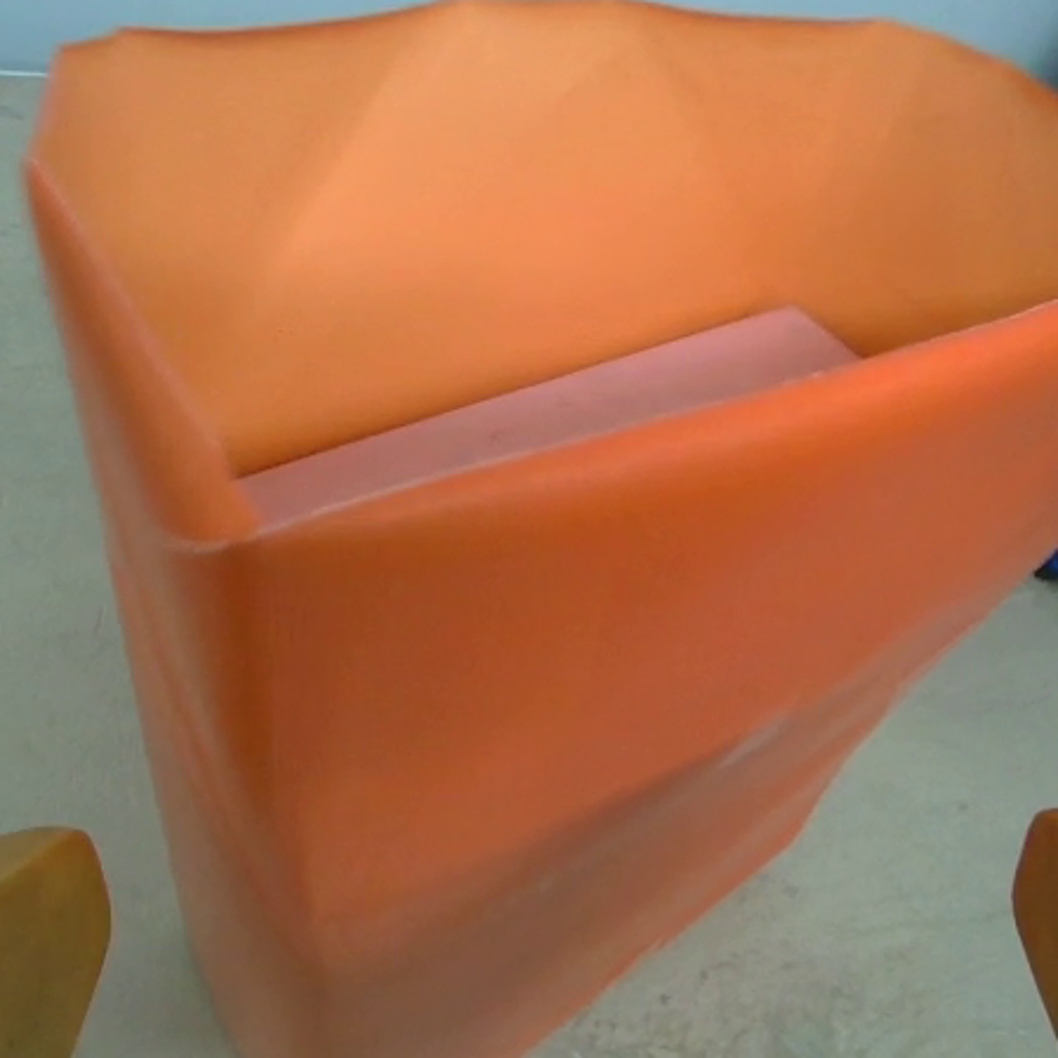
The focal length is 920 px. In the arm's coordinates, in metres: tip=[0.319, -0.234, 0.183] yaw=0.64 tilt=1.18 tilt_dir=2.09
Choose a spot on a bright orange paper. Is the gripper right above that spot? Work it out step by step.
Bright orange paper: pixel (484, 719)
Going straight down, the gripper lands at: (499, 929)
Gap right in the image ≈ -0.012 m
Gap up in the image ≈ 0.003 m
Image right, in the arm's axes = (cos(yaw), sin(yaw)) = (cos(0.64), sin(0.64)) = (0.802, 0.597)
Image up, in the arm's axes = (-sin(yaw), cos(yaw)) = (-0.597, 0.802)
Move = gap right × image right + gap up × image up = -0.012 × (0.802, 0.597) + 0.003 × (-0.597, 0.802) = (-0.011, -0.005) m
Goal = tip + move = (0.319, -0.234) + (-0.011, -0.005) = (0.308, -0.239) m
Distance to move = √((-0.011)² + (-0.005)²) = 0.012 m
Lined up (within 0.02 m)? 0.012 < 0.02, so yes
